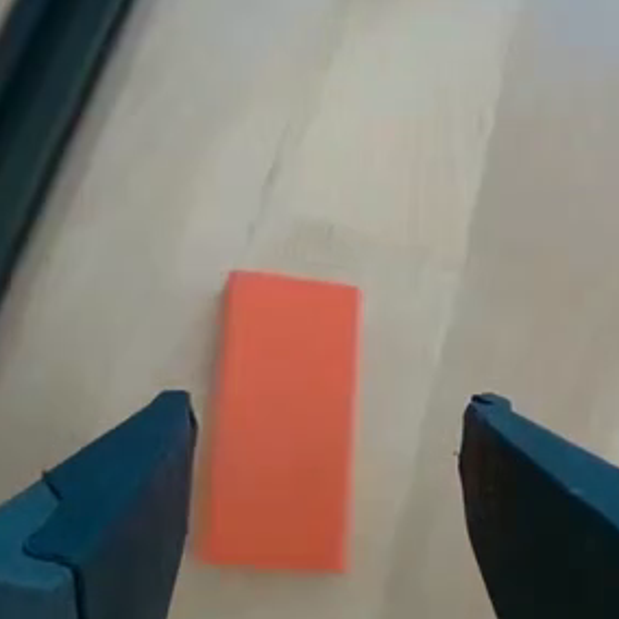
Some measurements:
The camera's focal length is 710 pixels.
The width across the small red block works out to 1.2 inches.
At full length, the small red block measures close to 2.4 inches.
